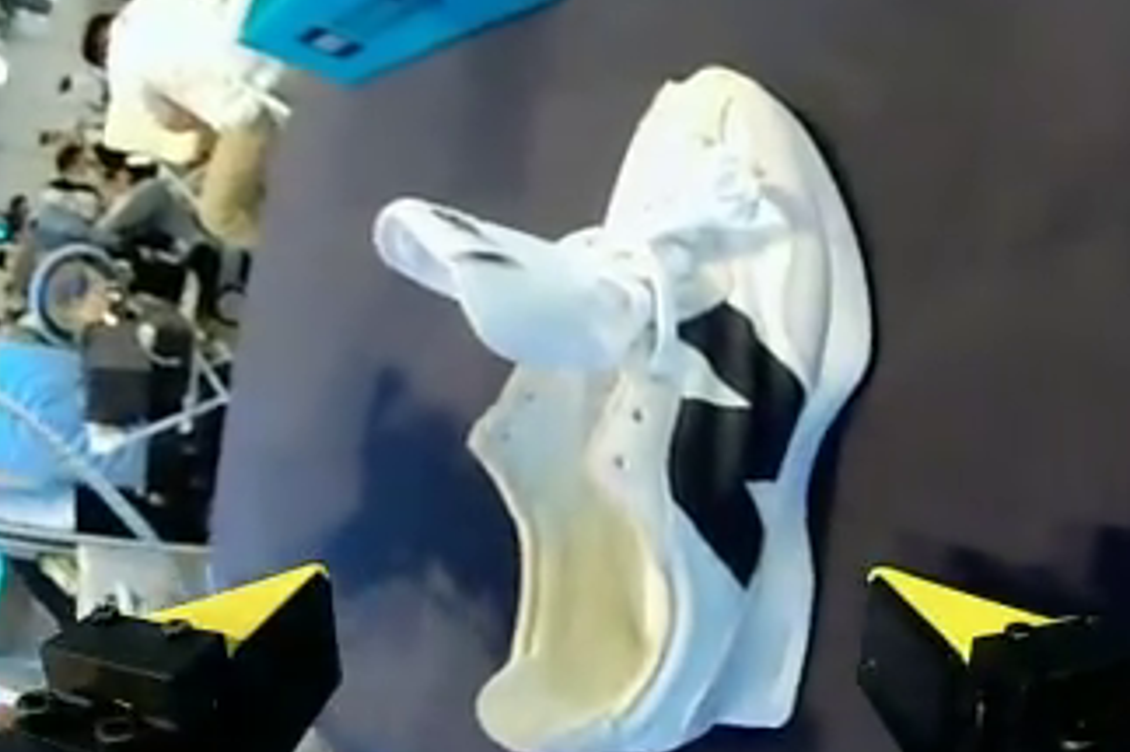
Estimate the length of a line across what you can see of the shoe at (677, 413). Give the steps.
True span ≈ 15.1 cm
Edge pixels: (476, 457), (863, 374)
Apparent span = √((863 - 476)² + (457 - 374)²) = 396 px
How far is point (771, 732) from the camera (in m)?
0.276
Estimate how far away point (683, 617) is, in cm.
22.9
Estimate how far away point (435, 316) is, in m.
0.524
